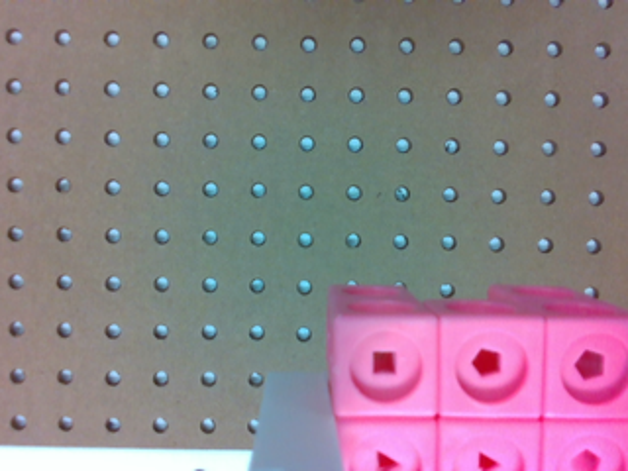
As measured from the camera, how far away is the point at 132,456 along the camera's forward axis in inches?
12.78

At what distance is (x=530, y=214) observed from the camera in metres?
0.319

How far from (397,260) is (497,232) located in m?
0.055

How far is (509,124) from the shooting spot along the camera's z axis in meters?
0.316

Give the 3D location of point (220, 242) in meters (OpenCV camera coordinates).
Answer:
(-0.050, 0.004, 0.319)

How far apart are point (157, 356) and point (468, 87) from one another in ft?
0.709

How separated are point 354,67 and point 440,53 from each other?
4.5 centimetres

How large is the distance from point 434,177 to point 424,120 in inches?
1.19

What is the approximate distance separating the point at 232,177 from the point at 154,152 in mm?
43

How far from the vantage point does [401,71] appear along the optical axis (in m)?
0.314

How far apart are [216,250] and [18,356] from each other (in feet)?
0.389

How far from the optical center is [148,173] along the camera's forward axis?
31.7 centimetres

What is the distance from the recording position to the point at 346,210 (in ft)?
1.044

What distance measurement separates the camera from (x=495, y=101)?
315 millimetres

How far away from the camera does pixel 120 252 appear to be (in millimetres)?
319

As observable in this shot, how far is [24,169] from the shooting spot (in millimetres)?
316

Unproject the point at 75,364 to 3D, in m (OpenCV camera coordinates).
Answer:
(-0.127, 0.069, 0.322)

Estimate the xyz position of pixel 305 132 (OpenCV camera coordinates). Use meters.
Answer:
(-0.005, -0.053, 0.316)
